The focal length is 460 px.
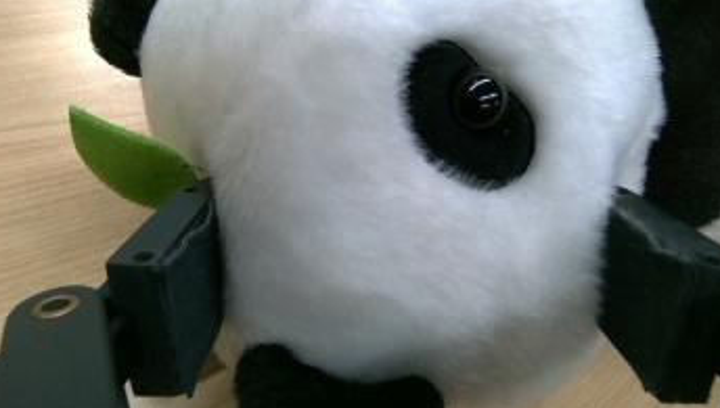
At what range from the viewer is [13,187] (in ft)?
0.449

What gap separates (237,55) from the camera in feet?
0.284

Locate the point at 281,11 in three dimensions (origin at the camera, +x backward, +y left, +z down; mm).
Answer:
(-81, 14, -35)

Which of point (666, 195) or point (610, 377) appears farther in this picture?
point (610, 377)

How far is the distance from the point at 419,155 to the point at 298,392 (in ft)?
0.143

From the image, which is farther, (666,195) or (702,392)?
(666,195)

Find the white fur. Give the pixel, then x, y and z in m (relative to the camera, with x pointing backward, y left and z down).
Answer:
(379, 157), at (-0.078, -0.003, -0.008)

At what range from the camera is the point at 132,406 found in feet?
0.370

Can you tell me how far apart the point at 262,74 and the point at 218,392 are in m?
0.086

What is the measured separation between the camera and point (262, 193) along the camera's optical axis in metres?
0.081

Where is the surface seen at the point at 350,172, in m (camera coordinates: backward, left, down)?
(-0.078, 0.002, -0.005)

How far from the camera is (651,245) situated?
6.8 centimetres

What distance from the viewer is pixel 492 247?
80 mm

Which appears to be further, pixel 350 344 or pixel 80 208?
pixel 80 208

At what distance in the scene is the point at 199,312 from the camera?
0.248 feet

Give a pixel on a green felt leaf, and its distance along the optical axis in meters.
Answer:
(122, 157), 0.097 meters

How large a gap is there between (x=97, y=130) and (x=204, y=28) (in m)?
0.032

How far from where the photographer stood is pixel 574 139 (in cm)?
8.2

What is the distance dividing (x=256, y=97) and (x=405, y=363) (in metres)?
0.053
